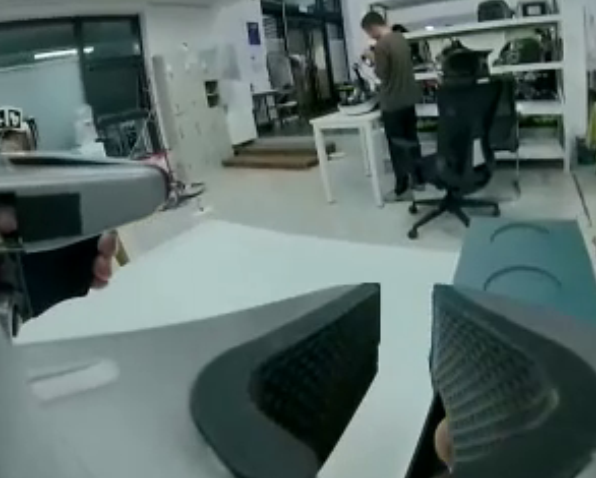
- pixel (220, 281) distance from lens: 58 centimeters
- the teal lid at (531, 267) camera depth: 27 centimeters
- foreground pick, pixel (574, 108) vs pixel (289, 165): pixel (574, 108)
- depth reading for pixel (316, 273): 53 centimeters
- pixel (289, 224) distance from lens: 271 centimeters
